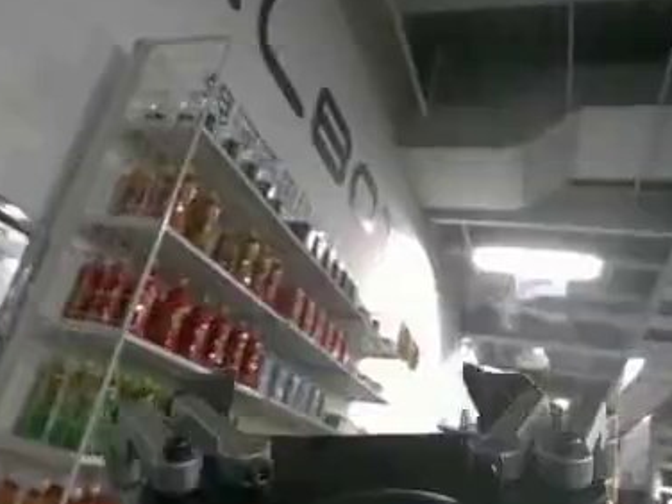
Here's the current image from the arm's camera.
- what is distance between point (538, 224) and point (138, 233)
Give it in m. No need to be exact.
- 4.8 metres.
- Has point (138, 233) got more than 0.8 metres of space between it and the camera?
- Yes.
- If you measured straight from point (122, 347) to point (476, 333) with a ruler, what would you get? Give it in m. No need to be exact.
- 6.8 metres.
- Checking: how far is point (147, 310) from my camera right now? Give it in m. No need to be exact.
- 1.7 metres.
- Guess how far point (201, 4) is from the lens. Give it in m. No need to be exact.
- 2.3 metres.
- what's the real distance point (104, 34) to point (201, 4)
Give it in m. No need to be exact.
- 0.6 metres.
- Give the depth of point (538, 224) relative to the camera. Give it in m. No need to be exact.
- 5.7 metres.
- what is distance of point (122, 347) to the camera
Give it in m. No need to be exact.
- 1.6 metres.
